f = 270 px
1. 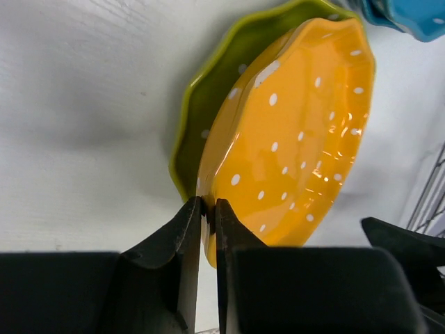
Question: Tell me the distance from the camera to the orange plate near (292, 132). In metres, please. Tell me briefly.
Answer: 0.206 m from the camera.

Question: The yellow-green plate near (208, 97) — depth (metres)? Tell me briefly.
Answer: 0.183 m or so.

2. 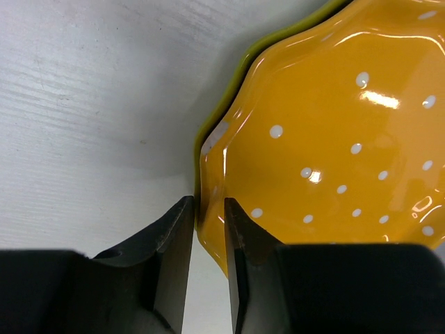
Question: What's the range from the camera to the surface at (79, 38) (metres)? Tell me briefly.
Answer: About 0.117 m.

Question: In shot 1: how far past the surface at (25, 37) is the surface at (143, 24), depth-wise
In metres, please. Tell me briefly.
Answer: Around 0.020 m deeper.

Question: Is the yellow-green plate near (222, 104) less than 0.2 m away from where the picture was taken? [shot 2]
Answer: yes

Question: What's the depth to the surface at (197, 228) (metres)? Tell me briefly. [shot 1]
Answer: About 0.127 m from the camera.

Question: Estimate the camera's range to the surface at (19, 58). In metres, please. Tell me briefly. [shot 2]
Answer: The camera is 0.115 m from the surface at (19, 58).

